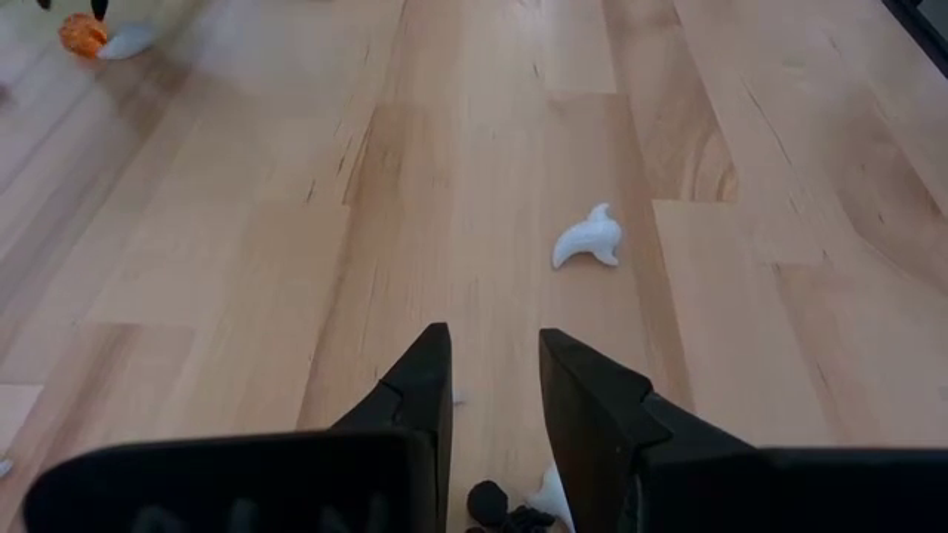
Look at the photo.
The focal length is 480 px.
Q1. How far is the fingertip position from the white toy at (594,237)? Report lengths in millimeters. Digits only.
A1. 104

